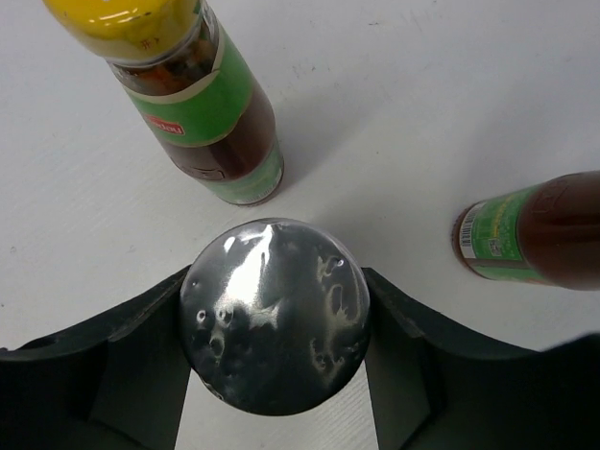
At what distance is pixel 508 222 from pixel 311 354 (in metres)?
0.132

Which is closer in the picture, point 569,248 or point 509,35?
point 569,248

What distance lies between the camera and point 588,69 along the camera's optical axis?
262 mm

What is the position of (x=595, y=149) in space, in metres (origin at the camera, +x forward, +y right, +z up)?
(0.258, 0.203, 0.052)

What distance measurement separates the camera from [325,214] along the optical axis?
10.07 inches

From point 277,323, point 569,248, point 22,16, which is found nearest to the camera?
point 277,323

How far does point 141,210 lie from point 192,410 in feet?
0.456

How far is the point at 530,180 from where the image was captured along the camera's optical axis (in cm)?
25.6

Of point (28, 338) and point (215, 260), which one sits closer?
point (215, 260)

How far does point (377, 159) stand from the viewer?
25.8 cm

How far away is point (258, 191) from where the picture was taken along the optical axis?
0.714ft

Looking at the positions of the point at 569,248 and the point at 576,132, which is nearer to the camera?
the point at 569,248

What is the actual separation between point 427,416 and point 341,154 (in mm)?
208

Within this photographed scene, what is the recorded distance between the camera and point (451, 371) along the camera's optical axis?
0.059 meters

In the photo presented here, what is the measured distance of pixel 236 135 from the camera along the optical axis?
0.457 ft

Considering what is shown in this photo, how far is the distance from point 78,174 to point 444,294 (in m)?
0.265

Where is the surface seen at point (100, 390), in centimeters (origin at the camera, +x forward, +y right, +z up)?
(7.0, -3.8, -3.2)

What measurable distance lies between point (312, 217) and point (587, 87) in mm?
211

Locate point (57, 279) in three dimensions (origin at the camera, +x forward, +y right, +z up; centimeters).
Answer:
(25.3, -16.8, -3.8)

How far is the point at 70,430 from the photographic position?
64mm

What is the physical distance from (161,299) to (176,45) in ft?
0.218

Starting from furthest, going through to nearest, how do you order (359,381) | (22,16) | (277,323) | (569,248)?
(22,16)
(359,381)
(569,248)
(277,323)

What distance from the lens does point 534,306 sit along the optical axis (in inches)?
9.79
